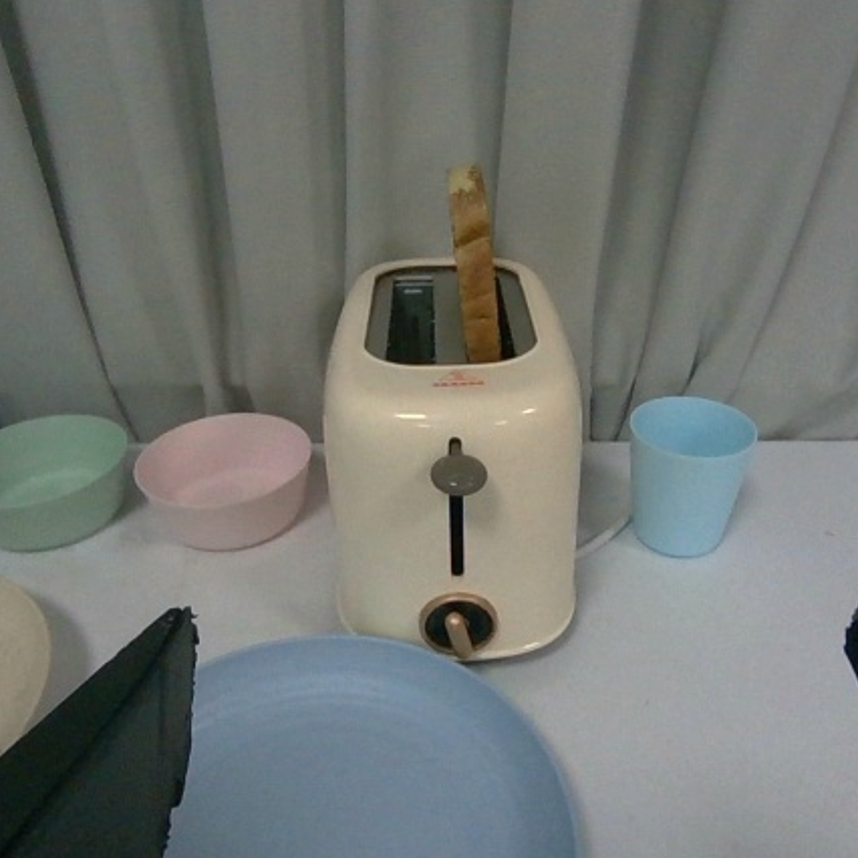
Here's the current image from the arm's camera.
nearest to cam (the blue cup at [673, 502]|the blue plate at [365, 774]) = blue plate
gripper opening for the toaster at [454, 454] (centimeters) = 12
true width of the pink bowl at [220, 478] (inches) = 4
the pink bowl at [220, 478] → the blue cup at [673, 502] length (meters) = 0.31
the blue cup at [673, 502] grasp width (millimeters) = 65
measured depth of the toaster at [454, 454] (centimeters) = 35
